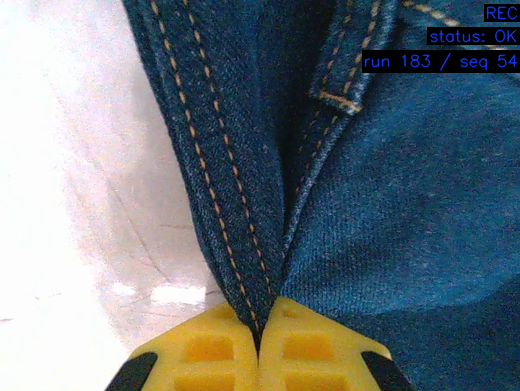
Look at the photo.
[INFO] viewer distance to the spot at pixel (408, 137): 10.1 centimetres
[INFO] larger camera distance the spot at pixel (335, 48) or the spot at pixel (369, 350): the spot at pixel (335, 48)
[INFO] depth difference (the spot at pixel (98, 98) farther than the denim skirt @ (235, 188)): 2.0 centimetres
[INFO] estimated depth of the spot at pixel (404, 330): 12.3 centimetres
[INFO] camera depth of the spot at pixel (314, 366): 5.8 centimetres
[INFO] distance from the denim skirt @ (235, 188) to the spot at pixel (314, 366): 4.0 centimetres
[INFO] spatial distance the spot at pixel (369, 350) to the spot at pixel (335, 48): 7.7 centimetres
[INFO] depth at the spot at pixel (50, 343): 11.1 centimetres
